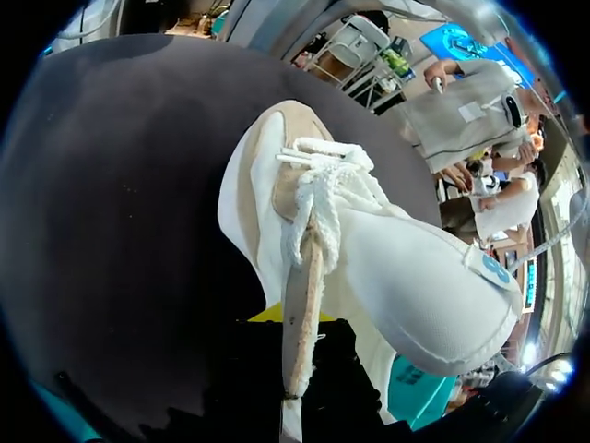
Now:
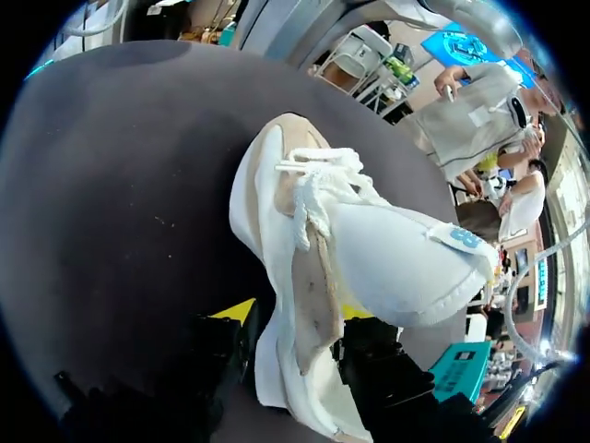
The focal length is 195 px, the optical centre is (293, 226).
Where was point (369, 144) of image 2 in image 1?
[336, 127]
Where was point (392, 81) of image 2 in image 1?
[387, 72]
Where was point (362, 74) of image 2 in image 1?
[357, 64]
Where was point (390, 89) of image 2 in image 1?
[385, 80]
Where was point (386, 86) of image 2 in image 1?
[381, 76]
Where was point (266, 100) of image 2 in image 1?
[232, 86]
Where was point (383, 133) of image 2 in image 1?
[357, 118]
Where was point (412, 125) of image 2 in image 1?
[398, 114]
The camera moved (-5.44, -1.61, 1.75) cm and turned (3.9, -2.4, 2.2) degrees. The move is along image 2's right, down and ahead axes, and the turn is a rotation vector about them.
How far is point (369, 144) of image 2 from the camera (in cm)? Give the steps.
Same point in image 1: (336, 127)
Lens distortion: too large to triangulate
Depth ≈ 33.4 cm
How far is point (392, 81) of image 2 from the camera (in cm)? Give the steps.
Same point in image 1: (387, 72)
Lens distortion: too large to triangulate
Depth ≈ 131.5 cm
